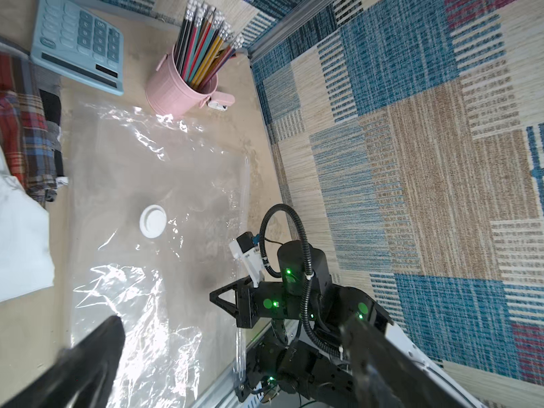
the plaid shirt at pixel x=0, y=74 offset from the fingertips along pointing direction - 0.235 m.
the plaid shirt lateral side vs the fingertips - Left.
